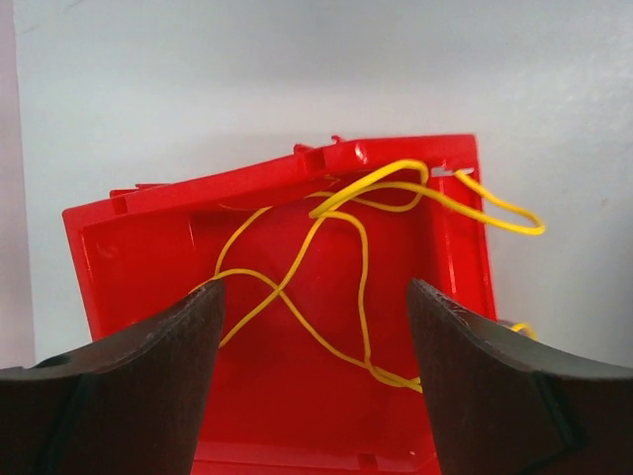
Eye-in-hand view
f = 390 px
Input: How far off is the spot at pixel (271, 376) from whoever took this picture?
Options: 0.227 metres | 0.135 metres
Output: 0.227 metres
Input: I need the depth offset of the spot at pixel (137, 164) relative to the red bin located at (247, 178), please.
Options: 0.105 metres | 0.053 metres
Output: 0.105 metres
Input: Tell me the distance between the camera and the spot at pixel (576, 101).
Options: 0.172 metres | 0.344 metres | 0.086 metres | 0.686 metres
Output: 0.172 metres
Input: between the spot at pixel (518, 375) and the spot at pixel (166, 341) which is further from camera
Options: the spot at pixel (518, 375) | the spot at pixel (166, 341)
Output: the spot at pixel (166, 341)
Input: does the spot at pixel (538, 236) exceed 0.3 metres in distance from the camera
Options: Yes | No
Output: No
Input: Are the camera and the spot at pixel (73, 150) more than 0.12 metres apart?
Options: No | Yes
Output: Yes
